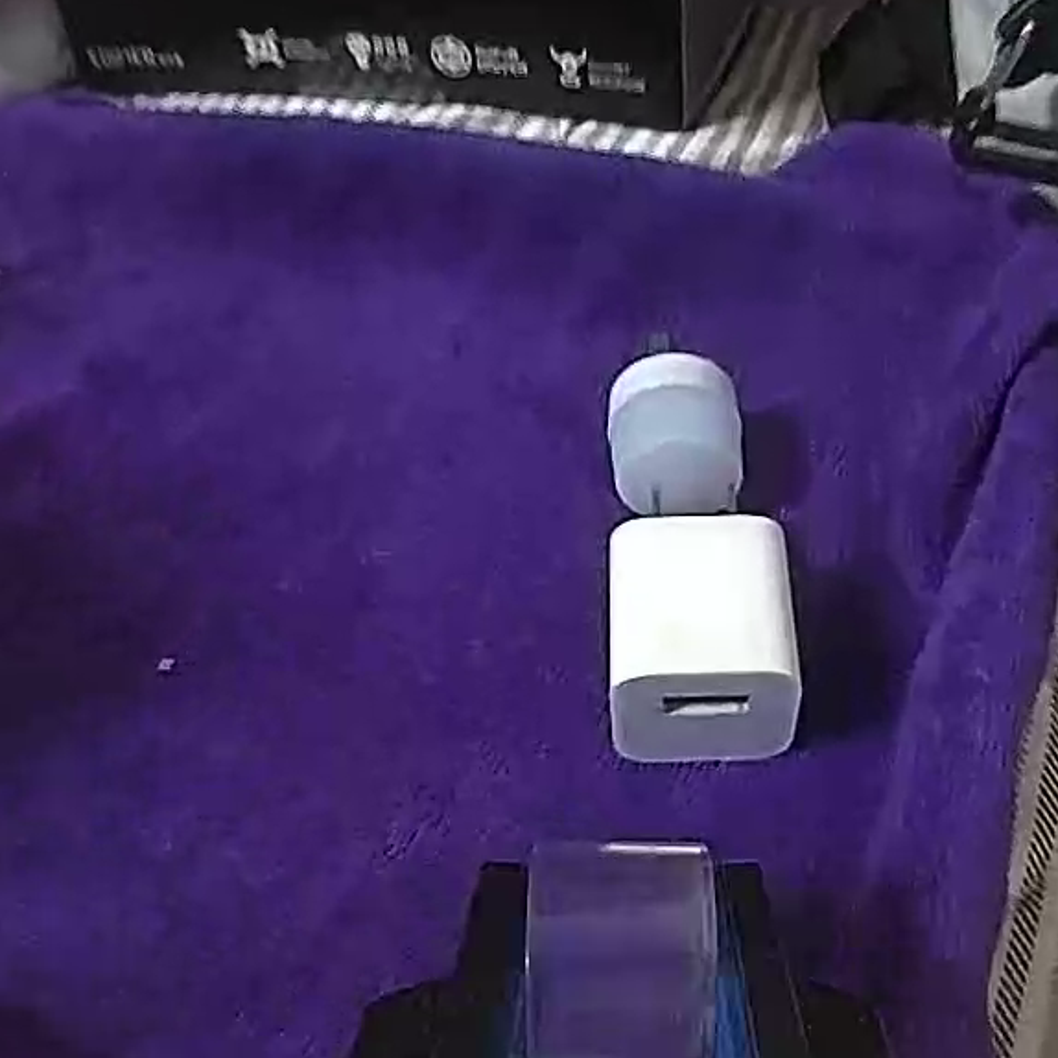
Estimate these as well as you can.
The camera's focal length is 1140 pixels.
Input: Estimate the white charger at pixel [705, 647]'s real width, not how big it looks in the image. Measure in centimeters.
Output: 2.6 centimeters.
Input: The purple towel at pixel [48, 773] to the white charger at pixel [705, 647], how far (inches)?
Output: 4.5 inches.
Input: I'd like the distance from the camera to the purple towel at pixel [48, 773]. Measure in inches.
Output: 7.0 inches.
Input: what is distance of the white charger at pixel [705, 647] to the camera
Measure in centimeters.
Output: 15.6 centimeters.
